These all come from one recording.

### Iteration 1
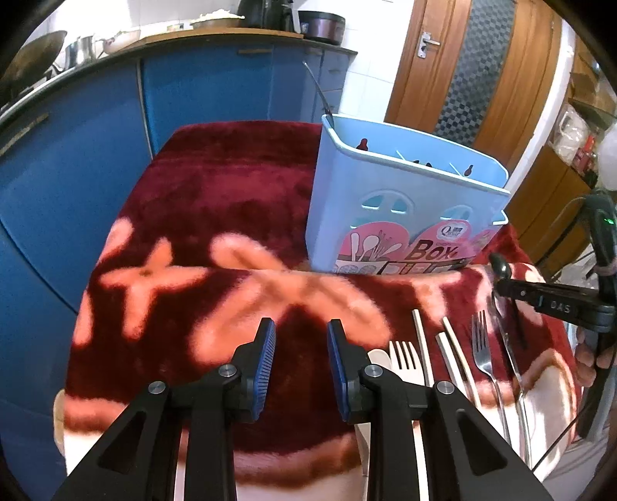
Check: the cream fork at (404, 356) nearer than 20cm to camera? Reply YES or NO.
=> YES
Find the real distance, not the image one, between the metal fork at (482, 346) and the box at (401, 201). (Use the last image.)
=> I get 14.9cm.
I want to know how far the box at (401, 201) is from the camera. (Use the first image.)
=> 13.3cm, roughly.

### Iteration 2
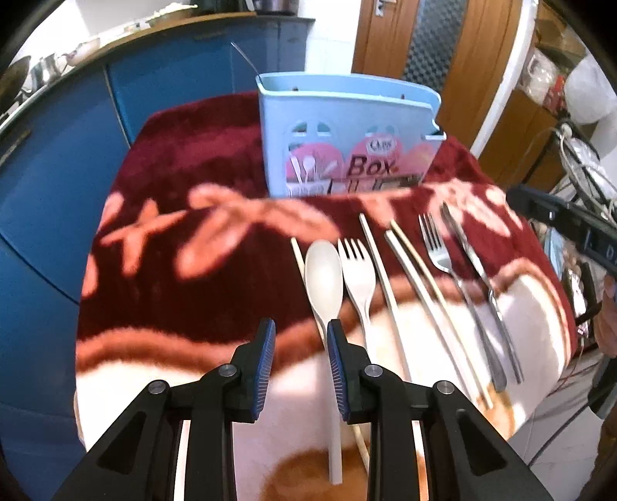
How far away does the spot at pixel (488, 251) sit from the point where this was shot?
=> 20.5cm.
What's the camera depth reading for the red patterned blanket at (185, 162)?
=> Close to 24.9cm.
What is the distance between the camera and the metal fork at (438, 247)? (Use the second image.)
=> 19.9cm from the camera.
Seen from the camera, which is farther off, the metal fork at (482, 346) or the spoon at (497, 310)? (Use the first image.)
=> I'd go with the spoon.
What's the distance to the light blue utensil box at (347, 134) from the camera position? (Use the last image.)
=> I'd estimate 17.3cm.
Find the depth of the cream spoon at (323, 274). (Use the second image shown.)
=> 16.6cm from the camera.
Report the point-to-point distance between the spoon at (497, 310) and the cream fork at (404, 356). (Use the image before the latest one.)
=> Around 13.8cm, point to point.
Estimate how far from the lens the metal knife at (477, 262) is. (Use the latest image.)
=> The metal knife at (477, 262) sits about 19.2cm away.
